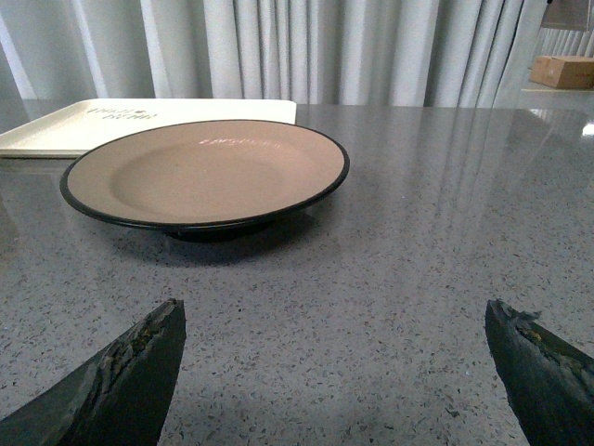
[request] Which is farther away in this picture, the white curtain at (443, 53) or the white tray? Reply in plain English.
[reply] Out of the white curtain at (443, 53) and the white tray, the one further from the camera is the white curtain.
